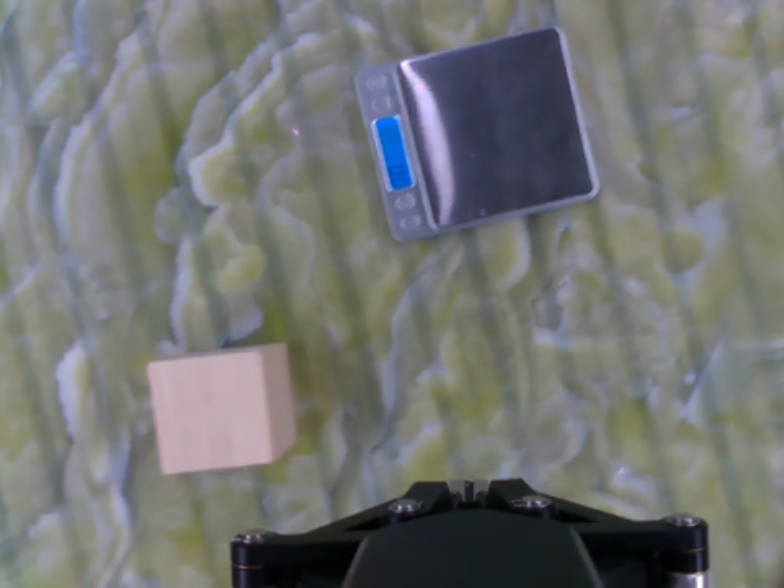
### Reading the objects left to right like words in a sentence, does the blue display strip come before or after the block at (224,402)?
After.

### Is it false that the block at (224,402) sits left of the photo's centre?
No.

